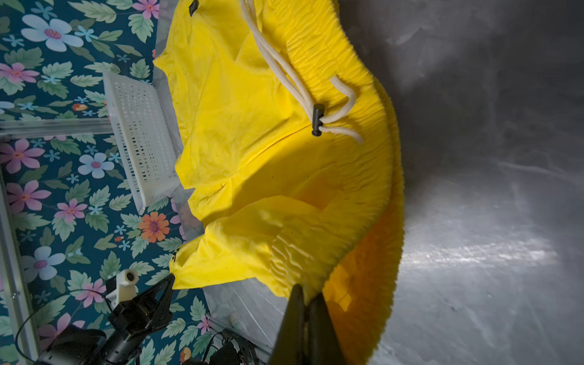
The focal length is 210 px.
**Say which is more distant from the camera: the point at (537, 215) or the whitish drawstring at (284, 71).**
the whitish drawstring at (284, 71)

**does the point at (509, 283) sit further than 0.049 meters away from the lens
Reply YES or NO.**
YES

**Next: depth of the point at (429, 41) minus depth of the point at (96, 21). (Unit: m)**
-0.365 meters

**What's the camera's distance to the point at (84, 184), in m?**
0.730 meters

